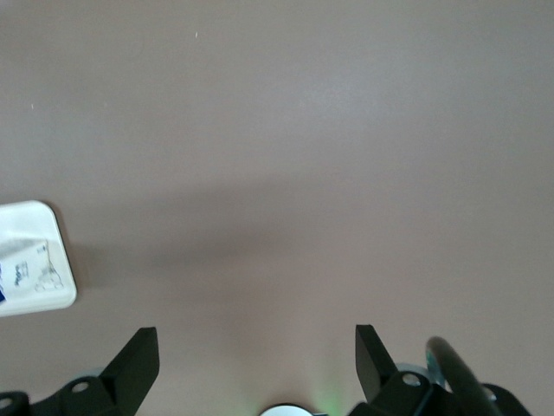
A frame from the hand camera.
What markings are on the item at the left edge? Blue print and a line drawing
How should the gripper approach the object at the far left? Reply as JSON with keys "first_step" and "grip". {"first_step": "move left until the whole object is in view", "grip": "gently, by an edge"}
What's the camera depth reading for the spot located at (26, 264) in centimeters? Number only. 66.4
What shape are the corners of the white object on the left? Rounded
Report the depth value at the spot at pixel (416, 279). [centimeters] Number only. 65.6
